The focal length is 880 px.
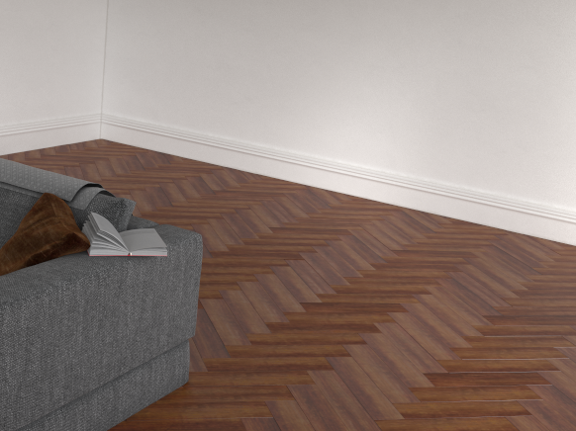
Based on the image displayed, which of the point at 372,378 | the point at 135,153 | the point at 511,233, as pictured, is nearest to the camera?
the point at 372,378

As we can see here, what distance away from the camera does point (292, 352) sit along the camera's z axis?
4.03m

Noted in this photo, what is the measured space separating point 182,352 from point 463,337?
1623 millimetres

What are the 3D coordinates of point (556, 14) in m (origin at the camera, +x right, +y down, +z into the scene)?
(1.84, -1.39, 6.28)

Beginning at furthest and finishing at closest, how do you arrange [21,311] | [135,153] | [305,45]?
[135,153] > [305,45] > [21,311]

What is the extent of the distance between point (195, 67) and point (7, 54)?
5.33 ft

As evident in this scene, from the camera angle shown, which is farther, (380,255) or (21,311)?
(380,255)

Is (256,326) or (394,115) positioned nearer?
(256,326)

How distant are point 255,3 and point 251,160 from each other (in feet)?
4.32

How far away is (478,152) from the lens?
6.70 metres

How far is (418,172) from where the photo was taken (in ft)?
22.8

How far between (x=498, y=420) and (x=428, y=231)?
2836 millimetres

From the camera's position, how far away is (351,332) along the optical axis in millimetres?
4353

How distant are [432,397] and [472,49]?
3.52m

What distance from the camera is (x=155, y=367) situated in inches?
132

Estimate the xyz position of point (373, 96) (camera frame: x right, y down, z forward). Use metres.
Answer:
(0.67, -0.94, 7.00)

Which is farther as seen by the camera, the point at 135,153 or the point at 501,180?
the point at 135,153

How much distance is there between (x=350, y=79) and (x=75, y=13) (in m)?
2.55

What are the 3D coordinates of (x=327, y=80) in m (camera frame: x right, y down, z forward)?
(0.31, -1.09, 7.16)

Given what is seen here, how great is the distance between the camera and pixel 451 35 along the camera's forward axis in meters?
6.64

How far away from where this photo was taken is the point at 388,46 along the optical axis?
22.5 ft

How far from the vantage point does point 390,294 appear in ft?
16.3

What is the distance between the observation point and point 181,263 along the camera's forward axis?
132 inches
